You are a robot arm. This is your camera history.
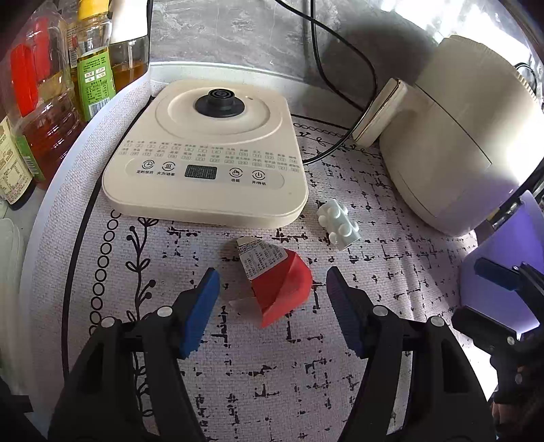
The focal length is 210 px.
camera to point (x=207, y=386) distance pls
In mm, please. roughly 96 millimeters
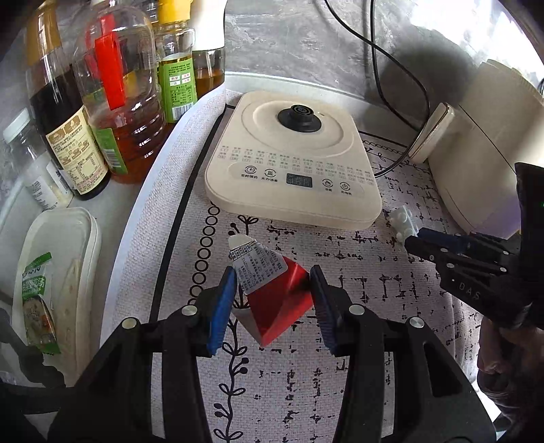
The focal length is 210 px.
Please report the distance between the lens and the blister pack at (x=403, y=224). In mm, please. roughly 182 millimeters
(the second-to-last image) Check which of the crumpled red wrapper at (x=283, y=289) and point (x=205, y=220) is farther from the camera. point (x=205, y=220)
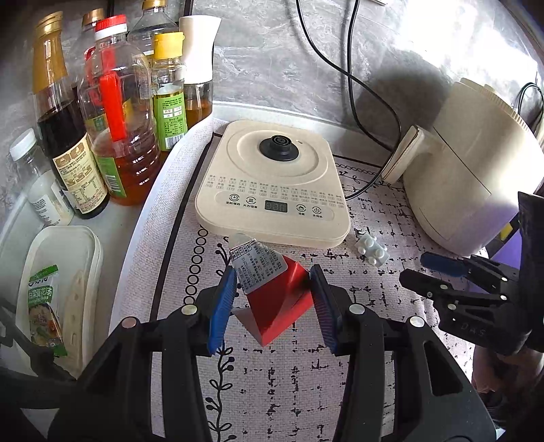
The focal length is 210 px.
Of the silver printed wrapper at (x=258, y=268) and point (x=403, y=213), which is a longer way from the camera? point (x=403, y=213)
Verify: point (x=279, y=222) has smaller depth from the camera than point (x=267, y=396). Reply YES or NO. NO
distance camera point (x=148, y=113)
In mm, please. roughly 172 millimeters
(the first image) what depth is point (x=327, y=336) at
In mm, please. roughly 134 millimeters
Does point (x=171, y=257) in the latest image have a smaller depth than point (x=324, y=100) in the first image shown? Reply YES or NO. YES
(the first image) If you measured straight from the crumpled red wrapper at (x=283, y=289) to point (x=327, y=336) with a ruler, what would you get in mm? roughly 63 millimeters
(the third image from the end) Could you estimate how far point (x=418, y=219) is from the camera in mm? roughly 241 millimeters
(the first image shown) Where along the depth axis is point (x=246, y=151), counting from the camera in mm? roughly 175 millimeters
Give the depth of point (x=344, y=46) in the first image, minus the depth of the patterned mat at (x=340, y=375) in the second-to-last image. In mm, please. 95 millimeters
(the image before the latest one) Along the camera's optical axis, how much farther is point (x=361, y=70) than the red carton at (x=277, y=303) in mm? roughly 147 millimeters
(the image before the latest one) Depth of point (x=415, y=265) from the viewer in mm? roughly 184 millimeters
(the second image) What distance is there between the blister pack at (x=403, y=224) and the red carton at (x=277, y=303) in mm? roughly 158 millimeters
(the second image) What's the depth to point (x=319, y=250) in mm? roughly 182 millimeters
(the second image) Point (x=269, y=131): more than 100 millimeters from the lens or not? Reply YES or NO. YES
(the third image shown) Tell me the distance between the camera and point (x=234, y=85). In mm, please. roughly 297 millimeters
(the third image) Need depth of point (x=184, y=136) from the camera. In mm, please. roughly 251 millimeters
